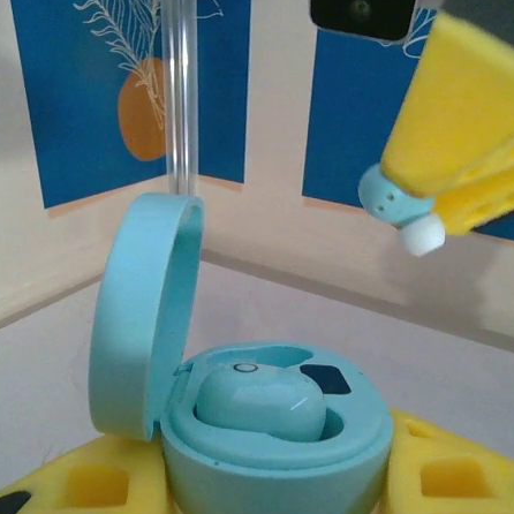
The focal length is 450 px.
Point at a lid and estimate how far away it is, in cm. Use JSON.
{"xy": [151, 271], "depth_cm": 6.0}
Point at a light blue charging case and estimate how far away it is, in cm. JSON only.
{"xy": [251, 490], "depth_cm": 6.0}
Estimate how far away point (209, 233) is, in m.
0.863
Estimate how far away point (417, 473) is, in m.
0.066
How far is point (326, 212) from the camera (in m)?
0.731
